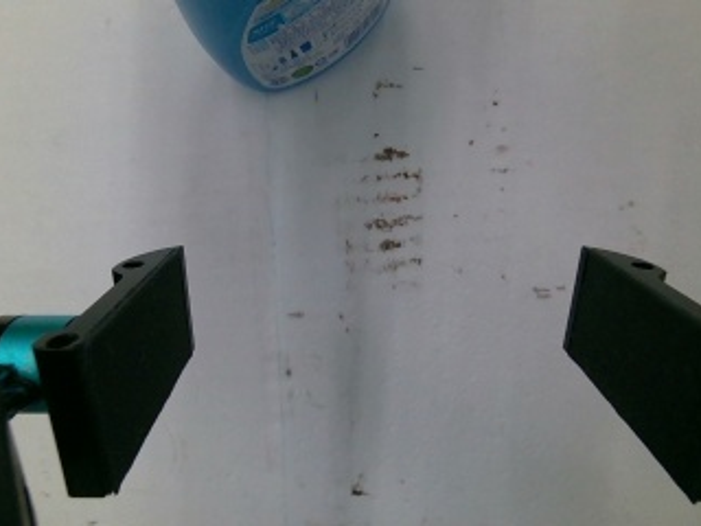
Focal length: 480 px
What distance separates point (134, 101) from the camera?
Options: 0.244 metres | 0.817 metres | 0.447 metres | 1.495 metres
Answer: 0.244 metres
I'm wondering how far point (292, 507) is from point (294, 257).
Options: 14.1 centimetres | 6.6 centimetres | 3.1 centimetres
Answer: 14.1 centimetres
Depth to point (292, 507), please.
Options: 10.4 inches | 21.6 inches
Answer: 10.4 inches
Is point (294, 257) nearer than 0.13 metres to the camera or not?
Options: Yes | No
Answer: No
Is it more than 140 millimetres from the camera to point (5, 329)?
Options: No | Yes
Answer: No
